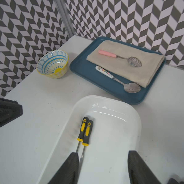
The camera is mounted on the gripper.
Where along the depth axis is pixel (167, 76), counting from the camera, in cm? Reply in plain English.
Pixel (167, 76) is at a depth of 33.9 centimeters.

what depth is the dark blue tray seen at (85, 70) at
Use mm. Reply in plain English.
The z-distance from the camera to the dark blue tray seen at (85, 70) is 411 millimeters.

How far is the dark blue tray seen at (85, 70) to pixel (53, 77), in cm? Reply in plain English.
In the real scene, the dark blue tray seen at (85, 70) and pixel (53, 77) are separated by 12.7 centimeters, point to point.

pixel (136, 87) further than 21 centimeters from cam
yes

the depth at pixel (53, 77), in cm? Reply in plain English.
Measured from the camera, pixel (53, 77) is 39.8 centimeters away.

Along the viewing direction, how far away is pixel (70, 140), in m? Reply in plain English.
From the lens, pixel (70, 140) is about 0.269 meters away.

